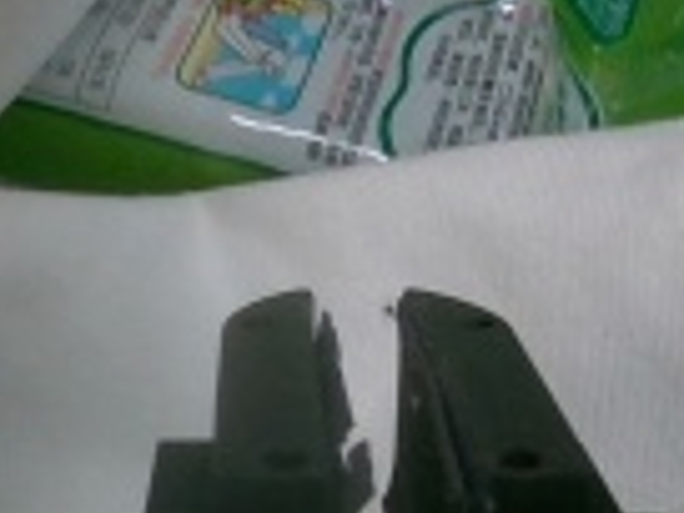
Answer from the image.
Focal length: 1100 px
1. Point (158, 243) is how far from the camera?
Close to 6.2 inches.
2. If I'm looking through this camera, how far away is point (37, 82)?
The depth is 6.9 inches.
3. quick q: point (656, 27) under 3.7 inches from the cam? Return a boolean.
false
